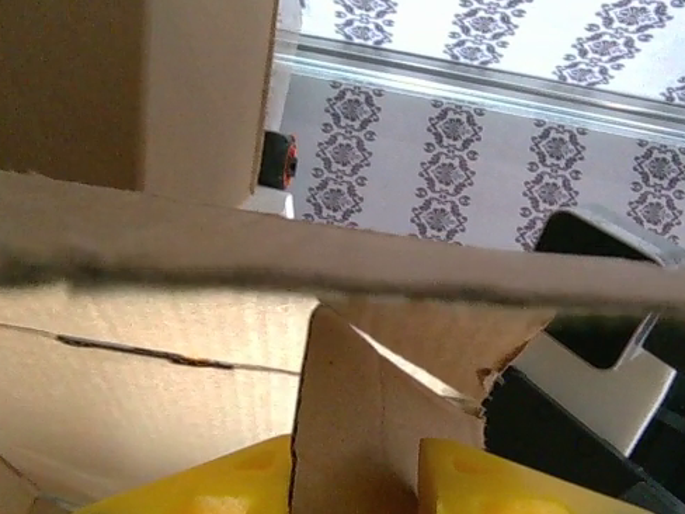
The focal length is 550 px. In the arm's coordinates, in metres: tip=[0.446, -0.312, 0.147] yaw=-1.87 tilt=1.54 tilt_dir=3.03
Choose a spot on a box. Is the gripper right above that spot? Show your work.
Box: pixel (42, 332)
Where the gripper would land: (364, 464)
Offset right in the image ≈ 0.002 m
Offset up in the image ≈ -0.023 m (as if seen from straight overhead; perspective puts the point's pixel above the landing spot)
Image right, in the arm's axes = (cos(yaw), sin(yaw)) = (cos(-1.87), sin(-1.87)) = (-0.295, -0.956)
Image up, in the arm's axes = (-sin(yaw), cos(yaw)) = (0.956, -0.295)
Move = offset right × image right + offset up × image up = 0.002 × (-0.295, -0.956) + (-0.023) × (0.956, -0.295) = (-0.023, 0.005) m
Target = tip + move = (0.446, -0.312) + (-0.023, 0.005) = (0.423, -0.307) m
Length of the move = √((-0.023)² + 0.005²) = 0.024 m
Lined up (within 0.02 m)? 0.024 ≥ 0.02, so no
